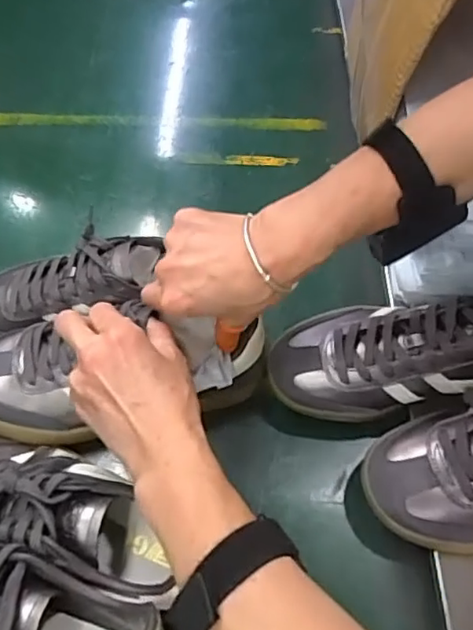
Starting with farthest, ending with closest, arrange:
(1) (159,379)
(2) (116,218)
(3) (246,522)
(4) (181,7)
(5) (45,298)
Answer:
(4) (181,7) → (2) (116,218) → (5) (45,298) → (1) (159,379) → (3) (246,522)

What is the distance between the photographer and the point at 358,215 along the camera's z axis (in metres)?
0.35

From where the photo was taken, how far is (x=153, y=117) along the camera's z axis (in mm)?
702

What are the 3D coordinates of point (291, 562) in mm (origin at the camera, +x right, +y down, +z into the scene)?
(27, 118, 319)

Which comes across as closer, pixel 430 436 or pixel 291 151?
pixel 430 436

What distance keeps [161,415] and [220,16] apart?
677 mm

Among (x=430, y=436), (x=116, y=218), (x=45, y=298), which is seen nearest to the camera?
(x=430, y=436)

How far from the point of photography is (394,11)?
1.458ft

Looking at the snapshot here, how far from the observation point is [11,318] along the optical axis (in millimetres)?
524

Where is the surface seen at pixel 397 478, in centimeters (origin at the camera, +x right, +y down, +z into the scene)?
(11.5, 10.9, 44.4)

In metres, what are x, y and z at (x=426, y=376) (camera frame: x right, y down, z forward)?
(0.145, 0.041, 0.458)

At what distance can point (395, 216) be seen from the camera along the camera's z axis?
351 millimetres

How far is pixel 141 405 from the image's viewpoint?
1.217 feet

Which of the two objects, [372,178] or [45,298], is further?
[45,298]

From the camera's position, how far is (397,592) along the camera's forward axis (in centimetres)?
47.4

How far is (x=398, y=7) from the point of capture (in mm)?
437

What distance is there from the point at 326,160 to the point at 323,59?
191mm

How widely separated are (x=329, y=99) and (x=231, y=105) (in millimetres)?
130

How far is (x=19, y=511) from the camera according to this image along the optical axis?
43.3 centimetres

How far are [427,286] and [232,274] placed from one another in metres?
0.19

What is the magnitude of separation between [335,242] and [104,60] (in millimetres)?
584

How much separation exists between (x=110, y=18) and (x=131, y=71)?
15.3 cm

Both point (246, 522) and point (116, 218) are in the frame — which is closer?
point (246, 522)
